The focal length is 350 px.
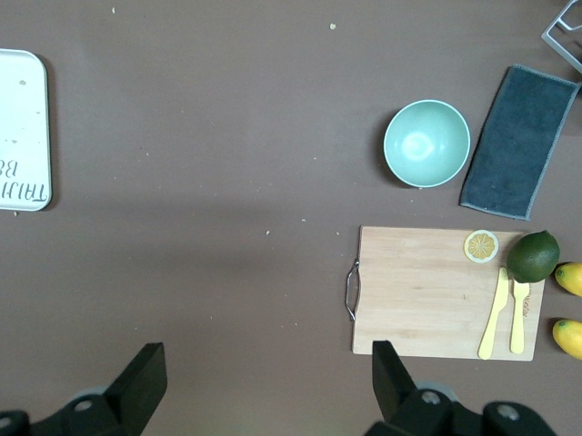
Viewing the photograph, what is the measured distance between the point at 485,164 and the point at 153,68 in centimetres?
57.9

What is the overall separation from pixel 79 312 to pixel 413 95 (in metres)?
0.710

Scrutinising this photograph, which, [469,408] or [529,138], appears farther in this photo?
[469,408]

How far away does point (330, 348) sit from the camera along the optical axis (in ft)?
2.135

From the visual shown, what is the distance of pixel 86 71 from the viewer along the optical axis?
584mm

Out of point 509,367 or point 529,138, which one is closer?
point 529,138

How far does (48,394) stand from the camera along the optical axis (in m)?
0.677

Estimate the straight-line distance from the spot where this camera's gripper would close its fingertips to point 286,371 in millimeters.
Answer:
545

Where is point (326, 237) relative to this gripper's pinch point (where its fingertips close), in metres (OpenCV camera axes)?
(0.070, -0.028, 0.456)

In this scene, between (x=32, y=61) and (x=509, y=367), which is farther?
(x=509, y=367)

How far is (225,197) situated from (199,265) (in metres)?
0.132

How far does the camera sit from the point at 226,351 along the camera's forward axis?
0.657 metres

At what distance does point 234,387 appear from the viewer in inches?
26.30

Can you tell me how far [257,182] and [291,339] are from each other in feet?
0.968

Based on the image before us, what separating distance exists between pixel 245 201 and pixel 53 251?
0.365 m

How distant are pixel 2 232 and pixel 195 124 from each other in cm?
40.5

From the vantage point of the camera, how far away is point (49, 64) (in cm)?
58.4

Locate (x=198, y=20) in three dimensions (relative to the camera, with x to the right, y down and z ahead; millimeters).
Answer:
(-153, -324, 568)

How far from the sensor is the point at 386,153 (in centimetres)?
54.7

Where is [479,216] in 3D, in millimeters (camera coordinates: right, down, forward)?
(325, -5, 608)

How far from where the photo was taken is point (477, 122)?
0.585 meters

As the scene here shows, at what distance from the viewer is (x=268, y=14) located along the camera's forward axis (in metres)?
0.564

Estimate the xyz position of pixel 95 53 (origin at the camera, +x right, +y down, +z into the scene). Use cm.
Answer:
(-32.9, -27.7, 58.0)

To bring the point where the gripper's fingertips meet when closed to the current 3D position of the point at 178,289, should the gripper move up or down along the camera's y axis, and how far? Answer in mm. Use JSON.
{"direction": "down", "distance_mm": 68}

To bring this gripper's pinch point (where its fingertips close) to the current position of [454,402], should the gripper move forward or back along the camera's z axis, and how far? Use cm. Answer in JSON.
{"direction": "back", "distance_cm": 6.0}
